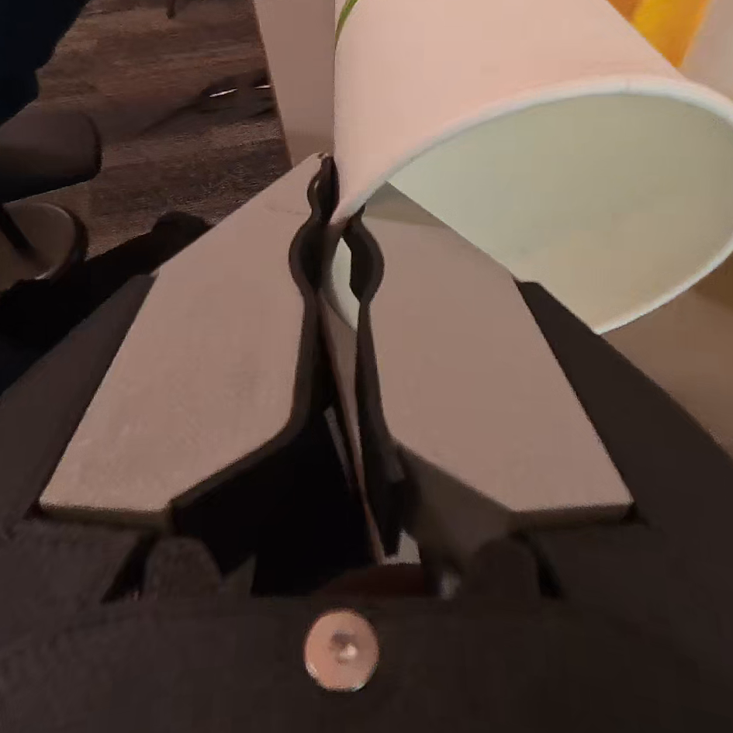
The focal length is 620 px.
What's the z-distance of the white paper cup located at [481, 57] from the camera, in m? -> approximately 0.102 meters
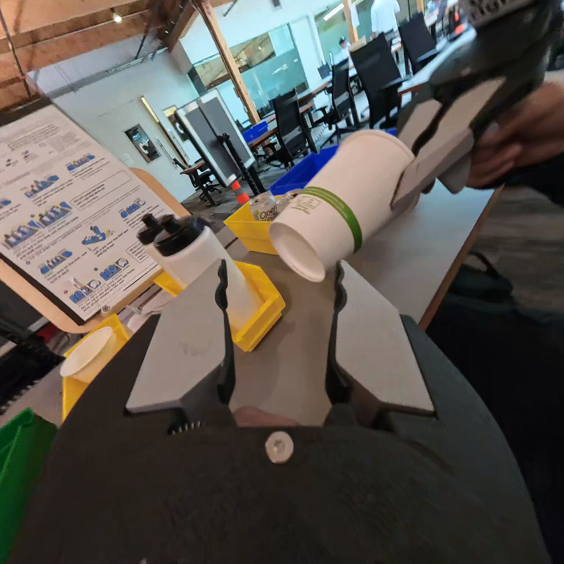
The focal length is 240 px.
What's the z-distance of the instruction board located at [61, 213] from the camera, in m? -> approximately 0.476 meters
